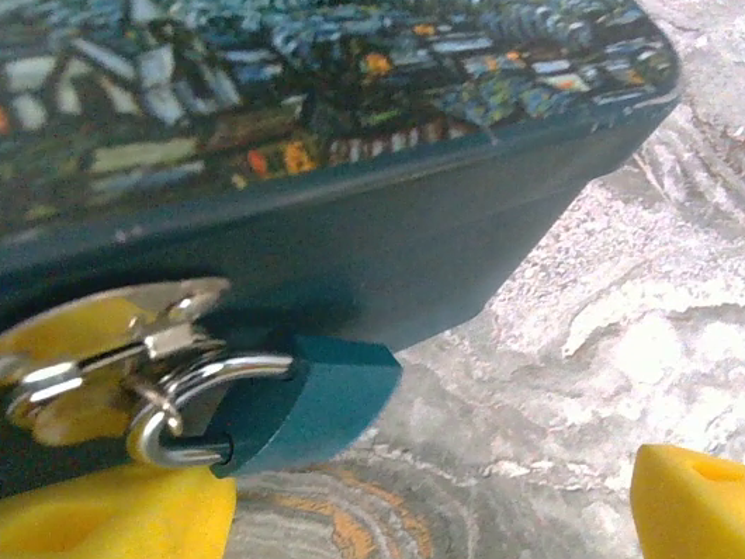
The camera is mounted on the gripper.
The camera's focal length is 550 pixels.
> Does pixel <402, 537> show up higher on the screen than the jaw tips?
no
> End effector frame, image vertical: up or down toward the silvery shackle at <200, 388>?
up
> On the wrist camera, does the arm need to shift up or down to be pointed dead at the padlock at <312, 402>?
up
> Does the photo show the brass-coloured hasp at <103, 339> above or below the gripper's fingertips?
above
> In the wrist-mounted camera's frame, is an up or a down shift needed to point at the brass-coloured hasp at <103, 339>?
up
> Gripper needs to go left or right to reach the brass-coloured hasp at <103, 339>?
left
